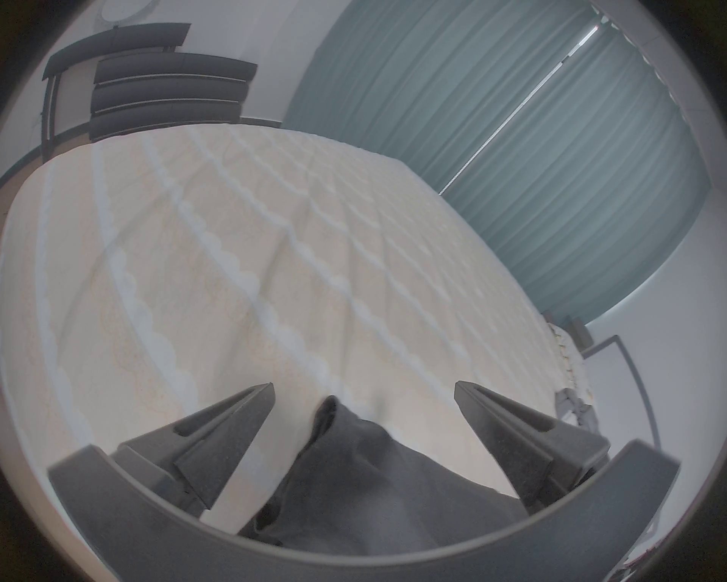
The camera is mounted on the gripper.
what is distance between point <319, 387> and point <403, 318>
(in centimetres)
12.6 centimetres
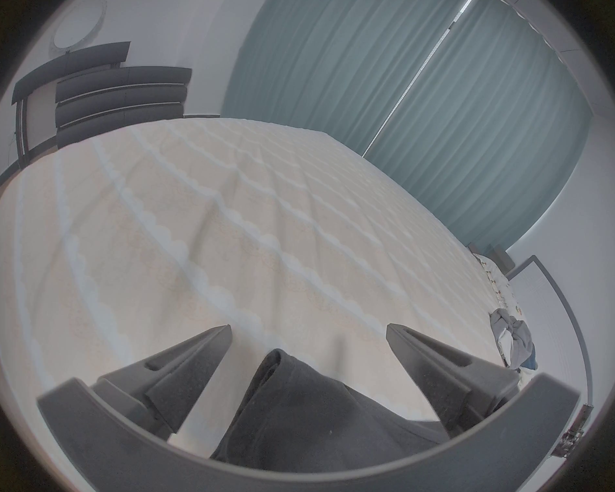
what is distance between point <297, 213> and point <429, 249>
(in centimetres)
41.2 centimetres
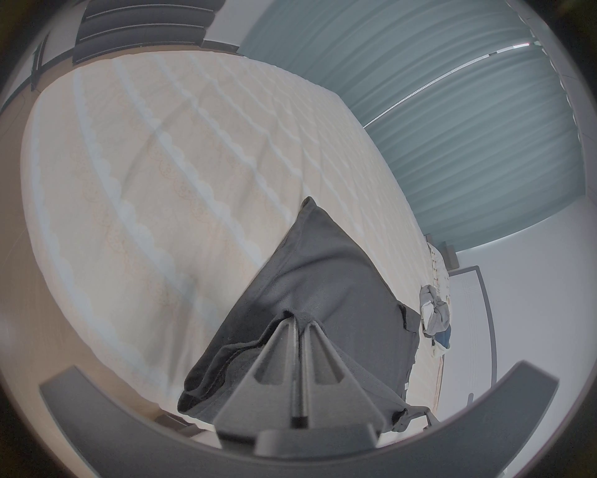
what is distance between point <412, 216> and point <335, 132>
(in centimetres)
89.0 centimetres
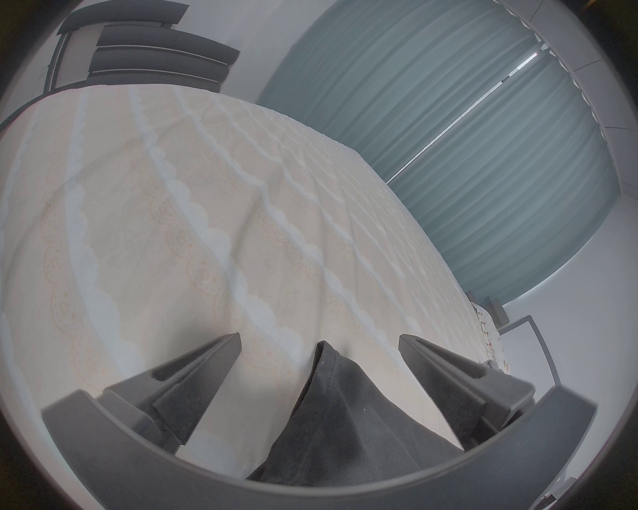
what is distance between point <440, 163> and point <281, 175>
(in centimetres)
145.2 centimetres
